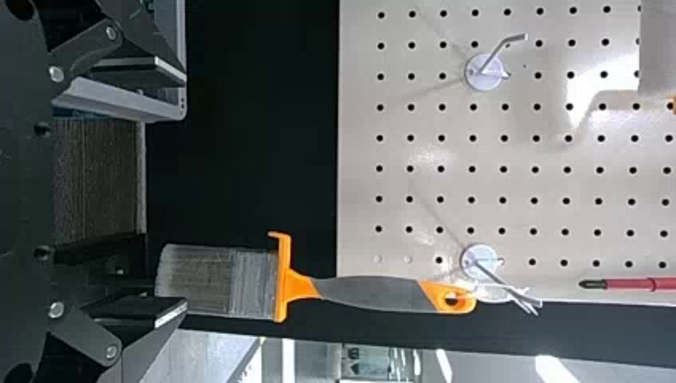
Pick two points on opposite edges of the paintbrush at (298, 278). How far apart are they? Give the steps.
Physical span ≈ 23.1 cm
Edges: (160, 266), (471, 295)
Span in the image = sqrt((471 - 160)^2 + (295 - 266)^2) = 312 px
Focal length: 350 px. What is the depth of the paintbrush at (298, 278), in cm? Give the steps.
Depth = focal length * physical span / span in the image = 350 * 23.1 / 312 = 25.9 cm
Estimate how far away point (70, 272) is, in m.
0.340
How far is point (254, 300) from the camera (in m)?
0.252
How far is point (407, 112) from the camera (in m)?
0.329
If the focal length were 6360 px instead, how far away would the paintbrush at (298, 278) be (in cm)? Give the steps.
Depth = focal length * physical span / span in the image = 6360 * 23.1 / 312 = 470.9 cm
